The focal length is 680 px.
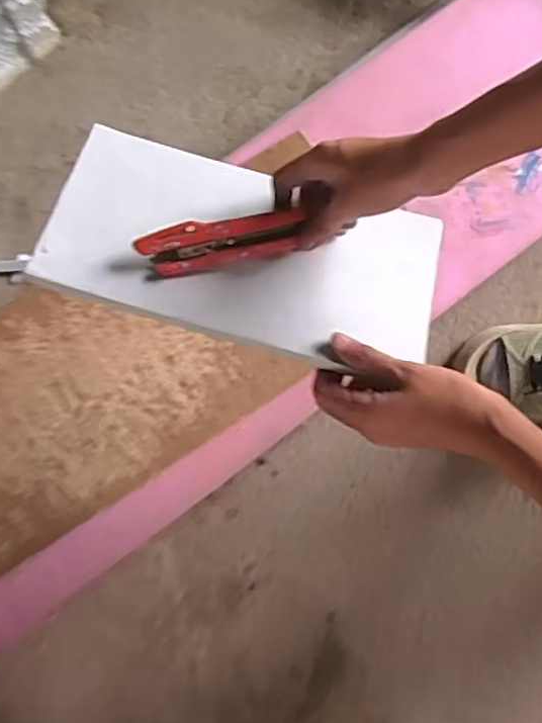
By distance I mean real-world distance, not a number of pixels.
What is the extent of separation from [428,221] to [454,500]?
1.190 feet

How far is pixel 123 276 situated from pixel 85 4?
515 mm

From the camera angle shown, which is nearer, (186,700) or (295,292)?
(295,292)

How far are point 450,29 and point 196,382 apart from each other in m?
0.485

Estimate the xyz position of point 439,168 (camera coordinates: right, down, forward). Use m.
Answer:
(0.096, -0.114, 0.384)

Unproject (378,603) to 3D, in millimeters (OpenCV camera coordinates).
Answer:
(108, 239, 756)

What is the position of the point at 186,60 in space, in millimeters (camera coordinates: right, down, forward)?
(-103, -367, 770)

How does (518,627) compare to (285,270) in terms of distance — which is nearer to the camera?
(285,270)

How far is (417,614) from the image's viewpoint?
2.482ft

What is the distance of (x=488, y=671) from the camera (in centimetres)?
75.7

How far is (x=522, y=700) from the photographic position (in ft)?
2.488

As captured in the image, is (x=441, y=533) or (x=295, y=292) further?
(x=441, y=533)

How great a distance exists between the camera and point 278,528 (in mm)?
752

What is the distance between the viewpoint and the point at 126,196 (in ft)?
1.570

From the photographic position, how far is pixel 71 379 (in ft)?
2.237

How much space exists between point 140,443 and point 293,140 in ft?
1.168

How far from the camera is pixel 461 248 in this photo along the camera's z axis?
0.725 metres

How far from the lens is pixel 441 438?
441 mm

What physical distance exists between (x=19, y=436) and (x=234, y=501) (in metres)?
0.230

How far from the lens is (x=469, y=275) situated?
0.723m

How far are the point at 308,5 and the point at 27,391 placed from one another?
22.08 inches
